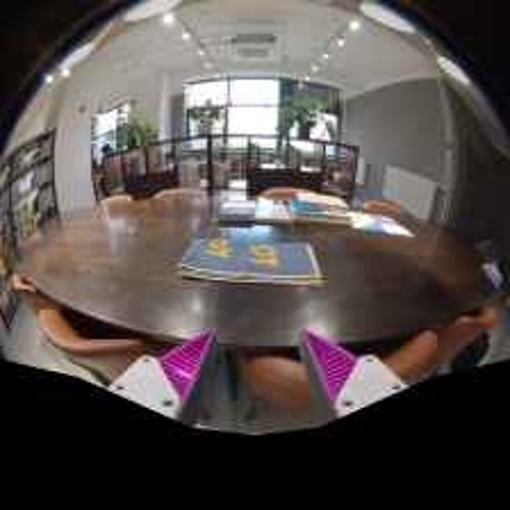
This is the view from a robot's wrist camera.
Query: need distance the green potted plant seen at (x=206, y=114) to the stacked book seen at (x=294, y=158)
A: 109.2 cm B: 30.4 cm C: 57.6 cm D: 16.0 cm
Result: A
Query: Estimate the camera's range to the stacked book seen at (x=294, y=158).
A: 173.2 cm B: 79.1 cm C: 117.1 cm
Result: A
